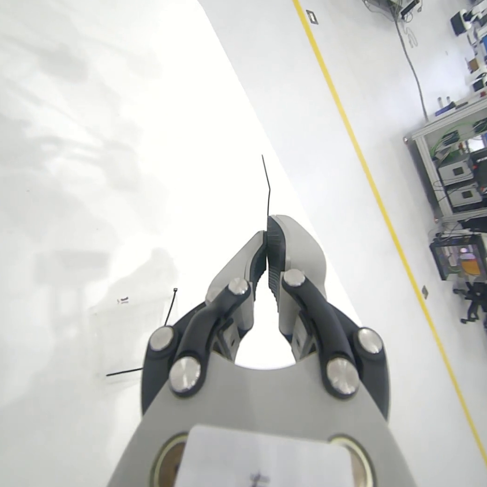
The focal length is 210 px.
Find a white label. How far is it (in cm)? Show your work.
Position in the image: (219, 458)
Edges: (183, 457), (349, 457)
Apparent size = 349 − 183 = 166 px
True size ≈ 3.5 cm
Depth = focal length × true size ÷ apparent size = 210 × 3.5 ÷ 166 = 4.4 cm
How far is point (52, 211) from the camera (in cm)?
25.7
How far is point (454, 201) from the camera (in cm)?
257.1
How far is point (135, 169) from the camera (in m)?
0.317
